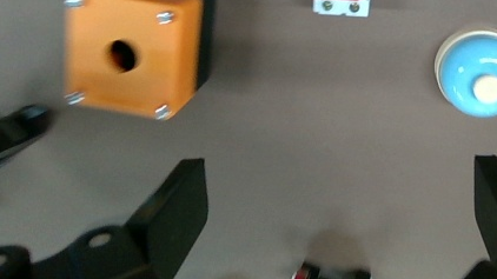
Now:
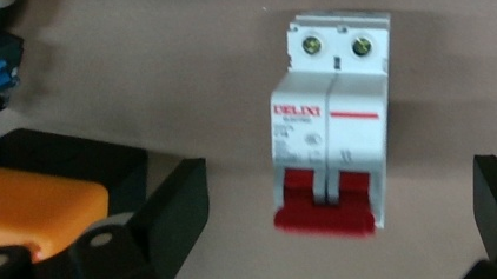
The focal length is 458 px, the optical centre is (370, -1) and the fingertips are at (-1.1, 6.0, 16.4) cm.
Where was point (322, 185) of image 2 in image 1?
out of view
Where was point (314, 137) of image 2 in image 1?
out of view
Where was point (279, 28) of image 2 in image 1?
out of view
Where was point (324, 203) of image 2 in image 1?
out of view
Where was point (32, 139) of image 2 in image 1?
out of view
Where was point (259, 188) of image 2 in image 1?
[288, 13]
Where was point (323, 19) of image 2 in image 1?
out of view
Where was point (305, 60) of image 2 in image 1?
out of view
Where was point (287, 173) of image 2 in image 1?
out of view
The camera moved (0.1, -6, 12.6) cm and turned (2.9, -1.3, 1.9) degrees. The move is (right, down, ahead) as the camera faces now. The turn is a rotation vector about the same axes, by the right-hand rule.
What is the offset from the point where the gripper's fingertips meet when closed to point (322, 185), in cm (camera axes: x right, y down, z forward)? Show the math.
Same point in image 1: out of view, so can't triangulate
Depth by eye: about 14.5 cm
Right of the camera = (x - centre x) * depth / focal length = (322 - 370) * 14.5 / 458 = -1.5 cm
Down from the camera = (y - centre y) * depth / focal length = (185 - (-1)) * 14.5 / 458 = 5.9 cm
From the fingertips = (right, down, depth) - fingertips = (-1.5, 5.9, 14.5) - (-1.1, 6.0, 16.4) = (-0.4, -0.1, -1.9) cm
Between the fingers? yes
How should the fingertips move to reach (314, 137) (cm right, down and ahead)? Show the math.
Same point in image 1: out of view, so can't triangulate
Depth by eye: about 14.4 cm
Right of the camera = (x - centre x) * depth / focal length = (314 - 370) * 14.4 / 458 = -1.8 cm
Down from the camera = (y - centre y) * depth / focal length = (137 - (-1)) * 14.4 / 458 = 4.3 cm
From the fingertips = (right, down, depth) - fingertips = (-1.8, 4.3, 14.4) - (-1.1, 6.0, 16.4) = (-0.7, -1.7, -2.0) cm
Between the fingers? no
